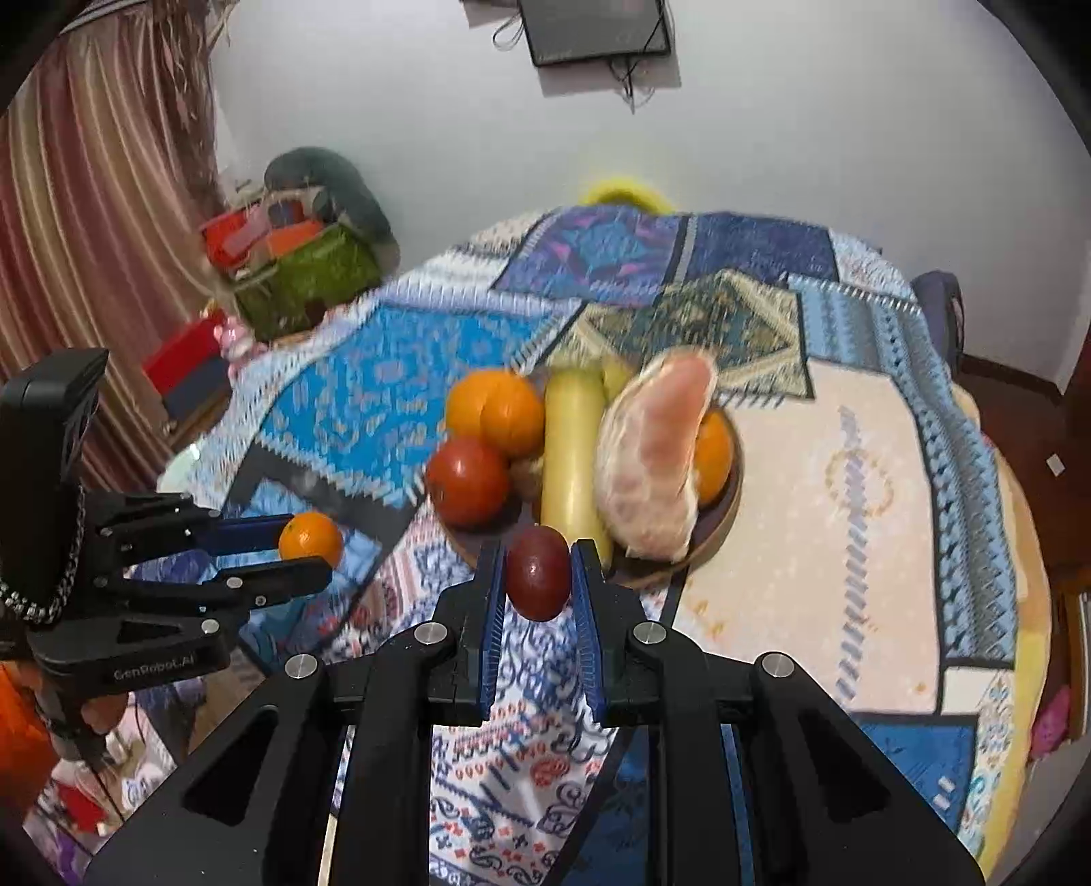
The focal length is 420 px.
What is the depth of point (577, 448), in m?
0.21
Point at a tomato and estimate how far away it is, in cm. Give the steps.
Position in the image: (468, 481)
Edge pixels: (452, 438), (484, 522)
Apparent size = sqrt((484 - 452)^2 + (522 - 438)^2) = 90 px
True size: about 5.0 cm
Distance = focal length * true size / apparent size = 420 * 5.0 / 90 = 23.3 cm
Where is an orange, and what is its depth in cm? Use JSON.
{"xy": [714, 453], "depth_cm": 19.7}
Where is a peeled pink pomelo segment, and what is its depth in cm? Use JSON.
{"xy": [646, 487], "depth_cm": 17.6}
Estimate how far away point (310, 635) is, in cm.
21.4
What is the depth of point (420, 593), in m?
0.23
